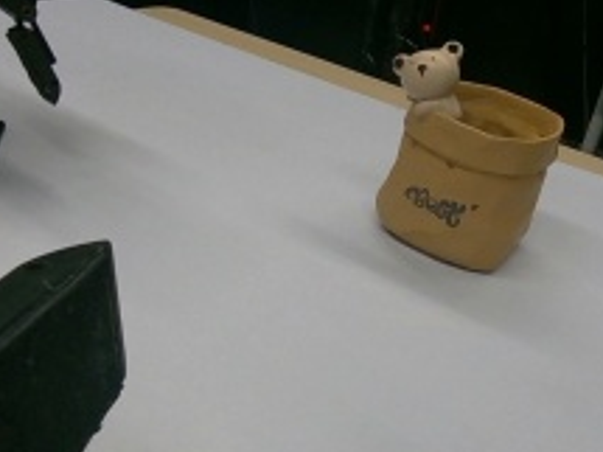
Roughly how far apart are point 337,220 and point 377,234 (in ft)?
0.080

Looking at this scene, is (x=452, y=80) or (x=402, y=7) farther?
(x=402, y=7)

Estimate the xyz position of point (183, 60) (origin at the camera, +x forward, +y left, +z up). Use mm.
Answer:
(544, 101, 145)

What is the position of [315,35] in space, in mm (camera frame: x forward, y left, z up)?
(1716, -43, 537)

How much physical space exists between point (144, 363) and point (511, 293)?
0.582ft

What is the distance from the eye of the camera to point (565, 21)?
1773mm

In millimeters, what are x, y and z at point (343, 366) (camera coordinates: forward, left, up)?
(250, -18, -57)

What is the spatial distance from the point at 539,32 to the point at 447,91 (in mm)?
1799

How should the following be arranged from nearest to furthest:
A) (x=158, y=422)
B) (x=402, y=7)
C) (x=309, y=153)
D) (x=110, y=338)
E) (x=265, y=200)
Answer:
(x=110, y=338) < (x=158, y=422) < (x=265, y=200) < (x=309, y=153) < (x=402, y=7)

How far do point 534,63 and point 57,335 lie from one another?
2062 millimetres

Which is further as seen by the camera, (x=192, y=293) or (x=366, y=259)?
(x=366, y=259)

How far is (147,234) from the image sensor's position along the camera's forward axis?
12.45 inches

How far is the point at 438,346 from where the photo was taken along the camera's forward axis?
26.4cm

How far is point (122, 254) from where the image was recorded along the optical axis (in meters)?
0.302

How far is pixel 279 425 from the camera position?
8.78 inches

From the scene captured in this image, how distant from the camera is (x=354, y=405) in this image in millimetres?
233

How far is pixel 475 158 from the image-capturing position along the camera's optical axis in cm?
27.9

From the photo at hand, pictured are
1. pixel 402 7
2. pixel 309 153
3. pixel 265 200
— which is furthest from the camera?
pixel 402 7

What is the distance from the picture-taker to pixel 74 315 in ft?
0.261

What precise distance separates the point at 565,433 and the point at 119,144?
11.97 inches

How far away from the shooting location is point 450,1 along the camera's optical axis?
2022mm

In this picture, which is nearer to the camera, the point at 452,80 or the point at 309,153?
the point at 452,80

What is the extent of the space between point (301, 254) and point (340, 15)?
1508 millimetres
